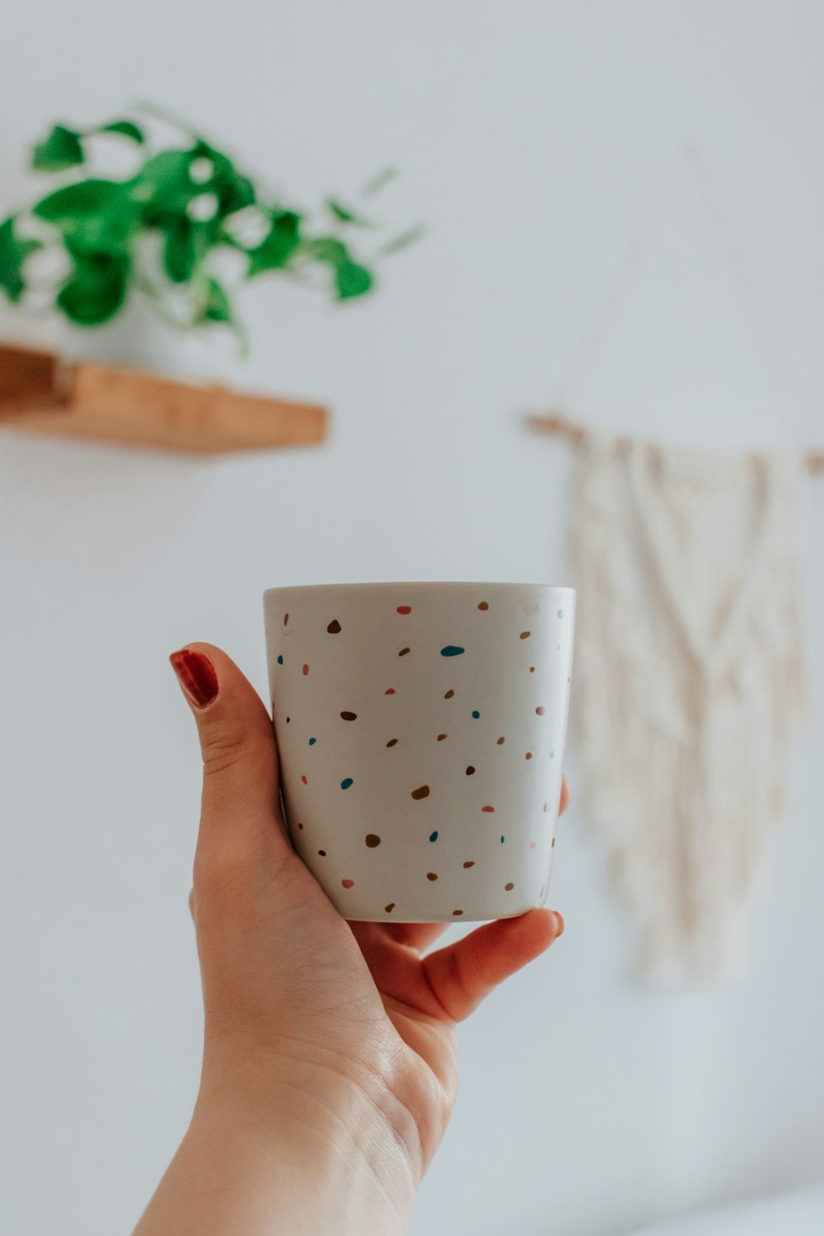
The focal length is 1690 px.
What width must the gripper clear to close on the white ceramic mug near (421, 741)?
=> 0.079 meters.
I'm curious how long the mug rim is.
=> 0.086 meters.
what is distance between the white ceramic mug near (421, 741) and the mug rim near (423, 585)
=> 0.043 meters.
